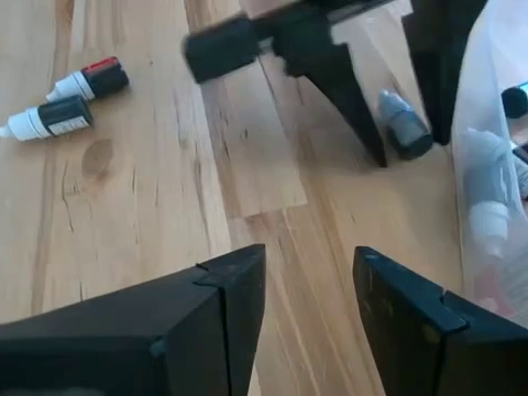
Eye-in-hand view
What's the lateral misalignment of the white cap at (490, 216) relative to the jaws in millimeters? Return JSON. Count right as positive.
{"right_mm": 85}
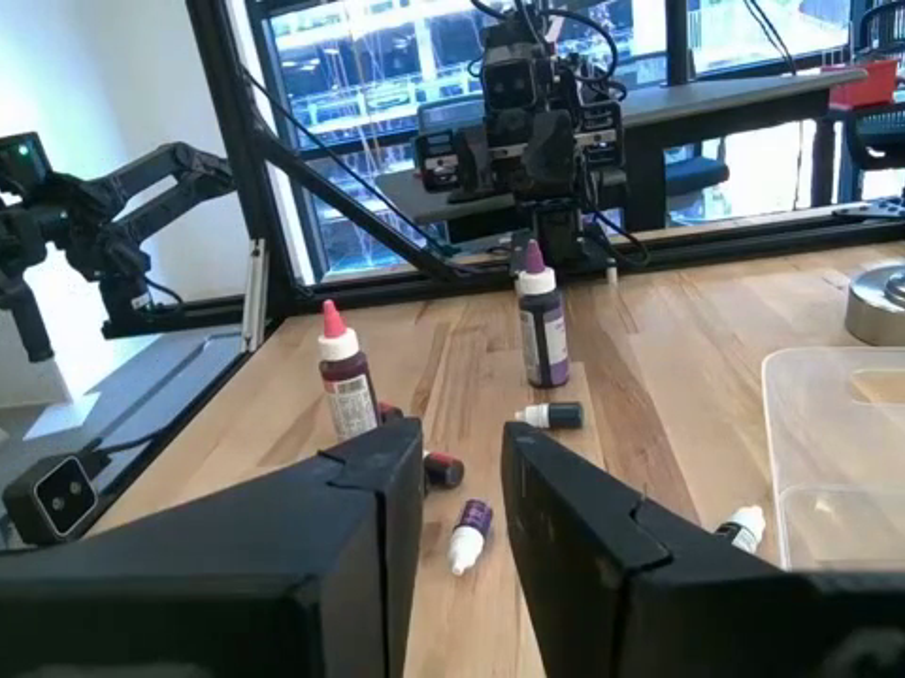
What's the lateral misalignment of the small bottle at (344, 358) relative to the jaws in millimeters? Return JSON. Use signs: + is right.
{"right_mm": -59}
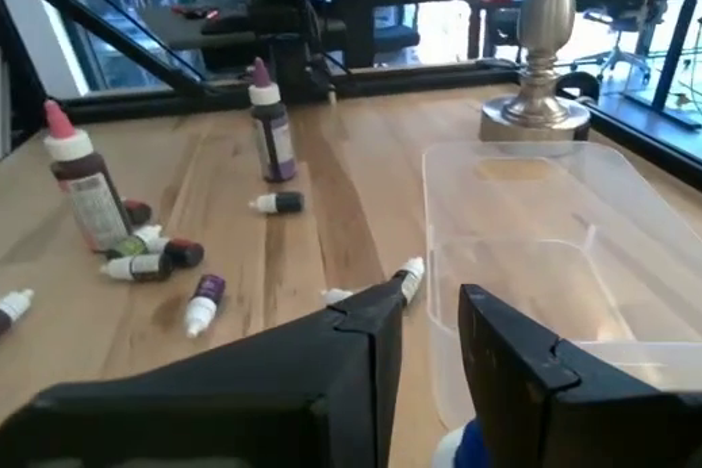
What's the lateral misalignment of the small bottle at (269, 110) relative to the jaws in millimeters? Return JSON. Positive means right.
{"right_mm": -129}
